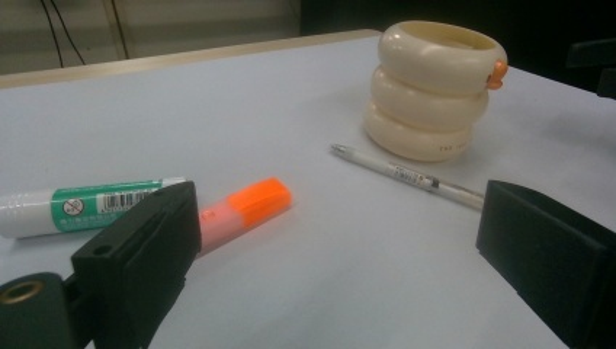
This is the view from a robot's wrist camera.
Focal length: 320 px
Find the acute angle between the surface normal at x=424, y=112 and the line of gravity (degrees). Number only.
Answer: 85
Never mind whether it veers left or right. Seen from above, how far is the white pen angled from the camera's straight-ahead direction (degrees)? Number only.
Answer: 67
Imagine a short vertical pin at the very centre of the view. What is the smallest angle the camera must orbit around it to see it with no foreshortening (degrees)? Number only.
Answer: 39
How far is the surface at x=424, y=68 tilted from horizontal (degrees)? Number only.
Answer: 84
